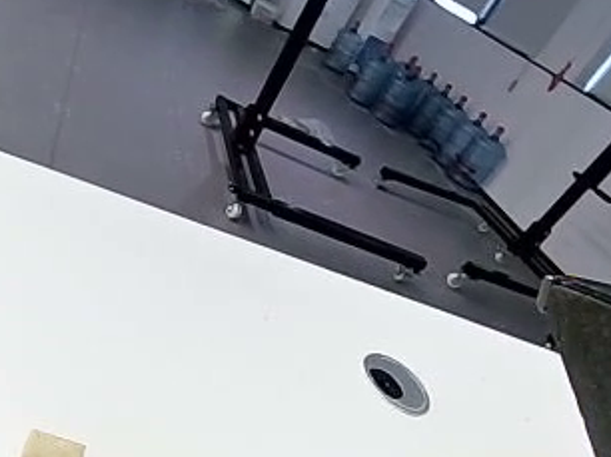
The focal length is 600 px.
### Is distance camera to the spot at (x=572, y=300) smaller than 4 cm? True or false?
False.

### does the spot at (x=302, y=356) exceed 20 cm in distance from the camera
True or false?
True.

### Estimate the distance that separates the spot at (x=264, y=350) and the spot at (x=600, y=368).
They're about 34.1 cm apart.

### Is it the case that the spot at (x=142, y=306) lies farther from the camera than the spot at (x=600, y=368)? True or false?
True.

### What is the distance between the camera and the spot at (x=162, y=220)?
Approximately 47.6 cm.

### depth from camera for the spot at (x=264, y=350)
41.2 cm from the camera.

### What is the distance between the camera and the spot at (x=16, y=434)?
The spot at (x=16, y=434) sits about 26.4 cm away.

